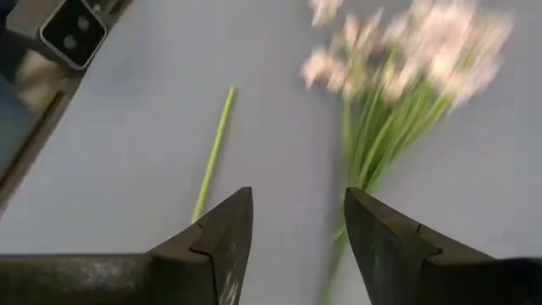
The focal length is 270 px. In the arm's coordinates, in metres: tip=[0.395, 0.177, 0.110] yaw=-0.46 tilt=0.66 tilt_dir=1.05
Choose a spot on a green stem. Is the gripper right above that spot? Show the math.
Green stem: at (200, 204)
Spot straight below the gripper: (282, 218)
Error right in the picture ≈ -0.061 m
Error up in the picture ≈ 0.009 m
Picture right, in the arm's axes = (cos(yaw), sin(yaw)) = (cos(-0.46), sin(-0.46)) = (0.896, -0.444)
Picture up, in the arm's axes = (-sin(yaw), cos(yaw)) = (0.444, 0.896)
Move = error right · picture right + error up · picture up = -0.061 · (0.896, -0.444) + 0.009 · (0.444, 0.896) = (-0.051, 0.035) m
Goal = tip + move = (0.395, 0.177) + (-0.051, 0.035) = (0.344, 0.212) m
Length of the move = √((-0.051)² + 0.035²) = 0.062 m
Lined up (within 0.02 m)? 0.062 ≥ 0.02, so no
